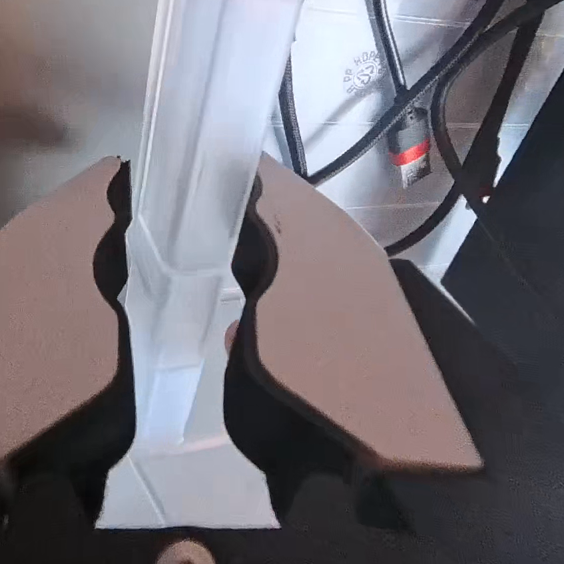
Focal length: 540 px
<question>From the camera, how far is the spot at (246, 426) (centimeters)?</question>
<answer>8.2 centimeters or so.</answer>
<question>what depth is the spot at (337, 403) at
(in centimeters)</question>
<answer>It's roughly 7.5 centimeters from the lens.</answer>
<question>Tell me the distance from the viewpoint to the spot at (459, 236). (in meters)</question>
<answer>Roughly 0.242 meters.</answer>
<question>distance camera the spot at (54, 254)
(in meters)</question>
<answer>It's roughly 0.089 meters from the lens.</answer>
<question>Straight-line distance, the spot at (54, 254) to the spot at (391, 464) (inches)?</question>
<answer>Close to 2.4 inches.</answer>
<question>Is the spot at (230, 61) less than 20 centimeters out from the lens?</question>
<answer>yes</answer>
